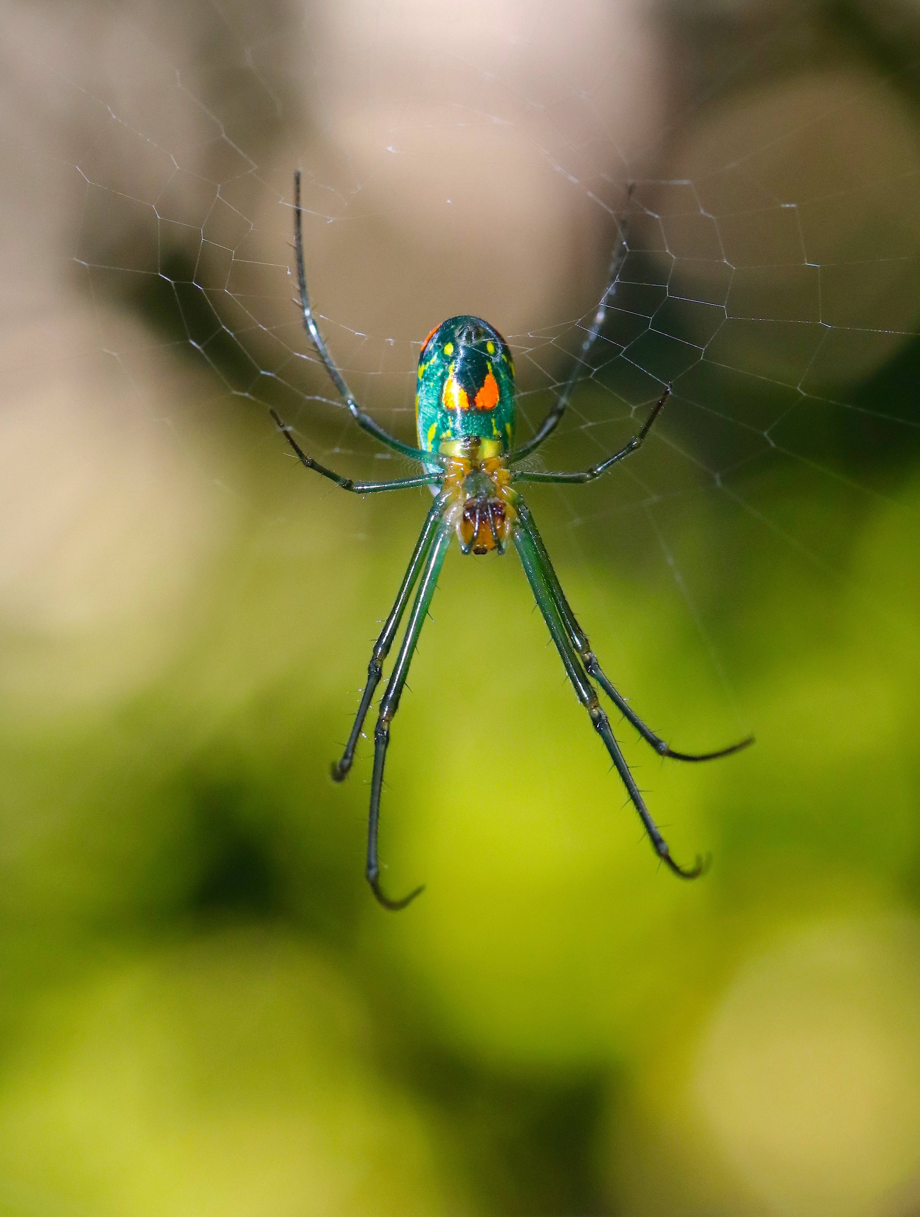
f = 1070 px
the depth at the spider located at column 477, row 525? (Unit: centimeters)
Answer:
3.2 centimeters
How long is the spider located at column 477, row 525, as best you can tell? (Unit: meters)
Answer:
0.024 meters
